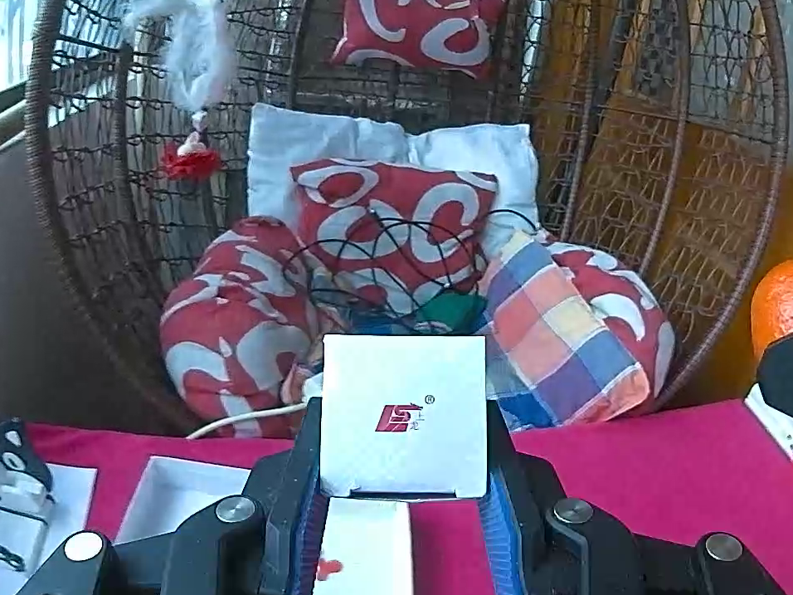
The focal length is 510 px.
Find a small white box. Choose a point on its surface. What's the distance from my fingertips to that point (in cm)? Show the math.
Where the fingertips would meet: at (398, 425), depth ≈ 13.1 cm
Small white box: at (404, 401), depth ≈ 9.0 cm
Ahead = object depth − fingertip depth = 9.0 − 13.1 = -4.1 cm
Right of the fingertips ≈ 0.1 cm
Down from the fingertips ≈ -1.5 cm
Total distance = √(ahead² + right² + down²) = √((-4.1)² + 0.1² + (-1.5)²) = 4.4 cm
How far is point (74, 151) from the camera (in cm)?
45.2
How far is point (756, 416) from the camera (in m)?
0.650
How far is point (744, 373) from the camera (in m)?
0.729
